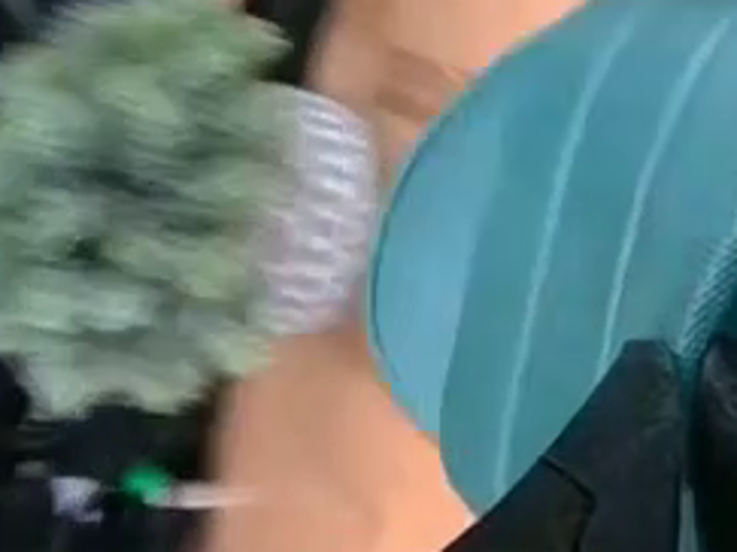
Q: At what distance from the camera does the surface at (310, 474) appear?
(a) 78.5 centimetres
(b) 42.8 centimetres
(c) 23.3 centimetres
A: b
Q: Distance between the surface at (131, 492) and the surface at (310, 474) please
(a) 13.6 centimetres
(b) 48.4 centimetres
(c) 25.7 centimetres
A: a
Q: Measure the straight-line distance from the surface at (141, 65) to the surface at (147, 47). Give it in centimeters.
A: 0.9 centimetres
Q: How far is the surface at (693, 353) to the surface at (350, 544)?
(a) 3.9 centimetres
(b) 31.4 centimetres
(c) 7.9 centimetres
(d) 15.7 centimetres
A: b
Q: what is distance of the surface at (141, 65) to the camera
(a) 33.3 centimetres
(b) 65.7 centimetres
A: a
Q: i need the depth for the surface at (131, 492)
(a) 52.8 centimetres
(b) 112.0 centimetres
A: a
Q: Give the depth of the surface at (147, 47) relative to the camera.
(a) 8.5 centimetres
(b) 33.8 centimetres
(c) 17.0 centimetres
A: b
